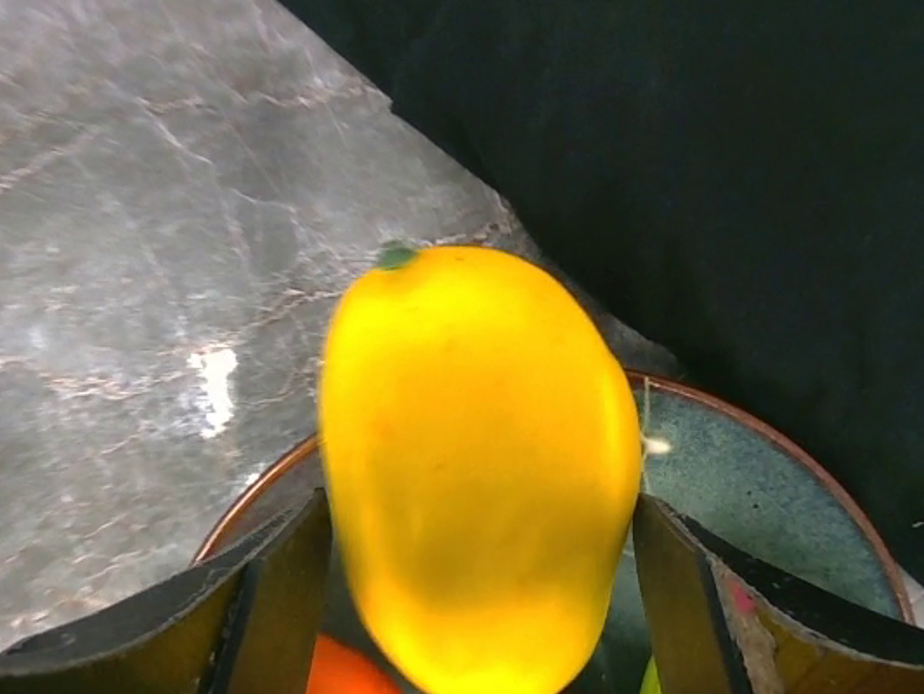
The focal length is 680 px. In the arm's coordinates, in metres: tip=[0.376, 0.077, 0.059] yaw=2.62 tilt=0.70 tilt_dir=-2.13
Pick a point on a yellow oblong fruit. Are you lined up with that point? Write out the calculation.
Yellow oblong fruit: at (477, 469)
Spot straight below the gripper: (482, 512)
Offset right in the image ≈ -0.001 m
Offset up in the image ≈ 0.014 m
Image right, in the arm's axes = (cos(yaw), sin(yaw)) = (cos(2.62), sin(2.62)) = (-0.867, 0.498)
Image up, in the arm's axes = (-sin(yaw), cos(yaw)) = (-0.498, -0.867)
Move = offset right × image right + offset up × image up = -0.001 × (-0.867, 0.498) + 0.014 × (-0.498, -0.867) = (-0.006, -0.013) m
New position = tip + move = (0.376, 0.077) + (-0.006, -0.013) = (0.370, 0.064) m
Length of the move = √((-0.006)² + (-0.013)²) = 0.014 m
Lined up (within 0.02 m)? 0.014 < 0.02, so yes
